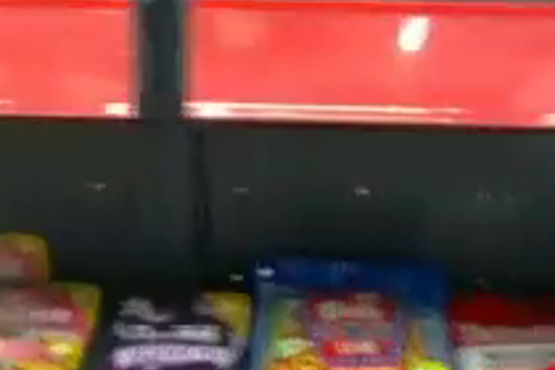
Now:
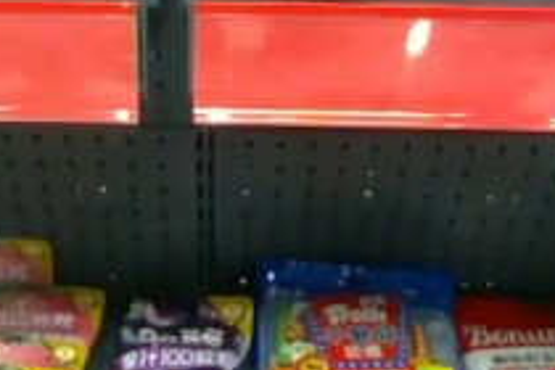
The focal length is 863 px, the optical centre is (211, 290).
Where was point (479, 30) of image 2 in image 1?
[474, 26]
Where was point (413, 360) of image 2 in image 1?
[407, 356]
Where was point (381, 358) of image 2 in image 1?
[376, 354]
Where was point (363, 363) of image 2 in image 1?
[357, 359]
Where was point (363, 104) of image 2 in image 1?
[358, 100]
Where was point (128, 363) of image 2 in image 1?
[124, 358]
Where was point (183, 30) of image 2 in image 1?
[179, 25]
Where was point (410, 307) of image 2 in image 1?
[405, 304]
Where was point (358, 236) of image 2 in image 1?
[353, 233]
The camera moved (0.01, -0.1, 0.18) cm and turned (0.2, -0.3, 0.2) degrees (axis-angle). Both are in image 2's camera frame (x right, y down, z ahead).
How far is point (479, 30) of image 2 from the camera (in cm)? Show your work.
In image 1: (474, 26)
Lens distortion: small
Without the rotation = (474, 26) rotated by (-0.2, 0.3, -0.2) degrees = (478, 28)
Parallax in y = 28 - 30 = -2 px, too small to triangulate
Depth by eye ~ 27.1 cm
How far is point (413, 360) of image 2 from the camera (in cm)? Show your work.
In image 1: (407, 356)
Lens distortion: small
Without the rotation = (407, 356) rotated by (-0.2, 0.3, -0.2) degrees = (412, 358)
Parallax in y = 358 - 360 = -2 px, too small to triangulate
Depth by eye ~ 66.1 cm
